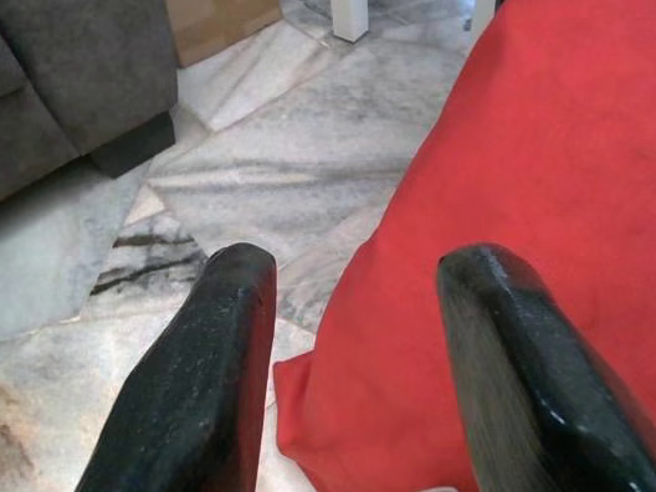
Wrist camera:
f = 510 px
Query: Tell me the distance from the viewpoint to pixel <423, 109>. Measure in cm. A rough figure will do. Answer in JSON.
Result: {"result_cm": 82}
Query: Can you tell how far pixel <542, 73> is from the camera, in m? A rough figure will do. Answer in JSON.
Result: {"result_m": 0.27}
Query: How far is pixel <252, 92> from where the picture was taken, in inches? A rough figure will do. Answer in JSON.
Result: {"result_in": 35}
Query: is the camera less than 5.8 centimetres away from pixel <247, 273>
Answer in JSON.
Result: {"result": false}
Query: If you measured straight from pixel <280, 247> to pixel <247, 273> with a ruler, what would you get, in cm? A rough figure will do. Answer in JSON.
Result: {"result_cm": 62}
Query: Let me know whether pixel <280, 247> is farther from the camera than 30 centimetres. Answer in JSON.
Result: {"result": true}
